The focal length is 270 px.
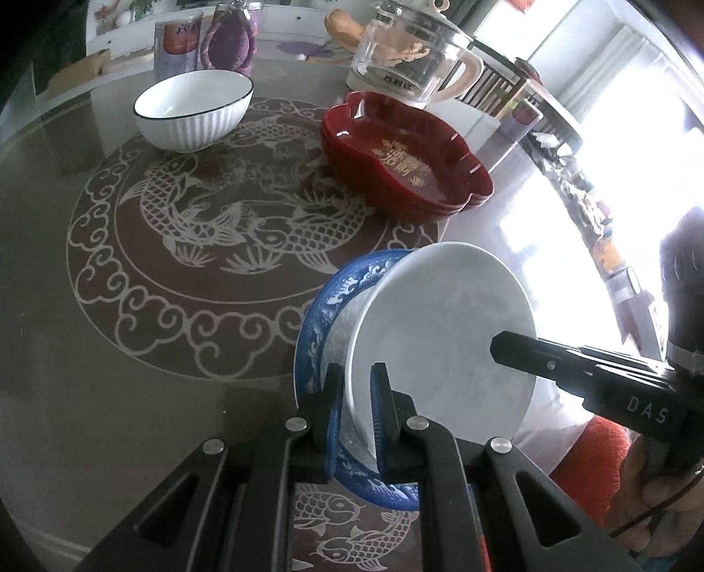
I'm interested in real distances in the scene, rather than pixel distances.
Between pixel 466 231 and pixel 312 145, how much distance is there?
0.629 ft

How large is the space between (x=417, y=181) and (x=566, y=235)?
0.407 m

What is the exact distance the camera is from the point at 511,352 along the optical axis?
128 millimetres

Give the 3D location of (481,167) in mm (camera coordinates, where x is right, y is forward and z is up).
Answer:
(139, 250, 150)

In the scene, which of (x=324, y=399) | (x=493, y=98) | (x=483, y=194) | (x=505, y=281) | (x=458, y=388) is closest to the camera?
(x=324, y=399)

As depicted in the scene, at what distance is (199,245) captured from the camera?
0.559ft

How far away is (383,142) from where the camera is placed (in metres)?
0.259

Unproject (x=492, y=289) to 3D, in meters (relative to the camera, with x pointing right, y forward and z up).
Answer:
(0.075, 0.136, 0.007)

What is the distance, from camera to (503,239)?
30.3cm

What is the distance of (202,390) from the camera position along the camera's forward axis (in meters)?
0.138

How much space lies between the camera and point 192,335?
148mm

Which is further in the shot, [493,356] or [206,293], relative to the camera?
[206,293]

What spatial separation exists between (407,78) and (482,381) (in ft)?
1.323

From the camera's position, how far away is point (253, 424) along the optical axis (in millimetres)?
142

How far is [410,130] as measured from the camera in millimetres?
274

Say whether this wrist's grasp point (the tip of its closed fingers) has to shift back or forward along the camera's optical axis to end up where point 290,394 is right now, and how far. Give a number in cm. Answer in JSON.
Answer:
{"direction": "forward", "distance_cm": 2.6}

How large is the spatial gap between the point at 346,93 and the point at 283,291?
0.352 m

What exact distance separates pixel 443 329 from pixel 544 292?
252 mm

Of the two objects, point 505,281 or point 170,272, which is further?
point 170,272

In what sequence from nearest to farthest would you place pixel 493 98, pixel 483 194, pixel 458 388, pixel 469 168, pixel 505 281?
pixel 505 281, pixel 458 388, pixel 483 194, pixel 469 168, pixel 493 98

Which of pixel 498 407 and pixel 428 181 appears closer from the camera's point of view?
pixel 498 407

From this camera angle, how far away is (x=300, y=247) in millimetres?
198

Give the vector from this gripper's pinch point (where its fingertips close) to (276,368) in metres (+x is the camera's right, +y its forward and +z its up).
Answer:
(-0.049, 0.029, -0.006)

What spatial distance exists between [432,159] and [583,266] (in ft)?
1.319

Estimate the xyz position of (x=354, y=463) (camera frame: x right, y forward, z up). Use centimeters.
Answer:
(0.0, 11.2, -7.6)

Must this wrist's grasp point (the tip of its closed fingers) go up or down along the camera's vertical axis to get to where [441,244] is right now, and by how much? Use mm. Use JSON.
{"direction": "up", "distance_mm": 62}

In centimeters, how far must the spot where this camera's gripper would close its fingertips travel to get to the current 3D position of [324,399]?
4.2
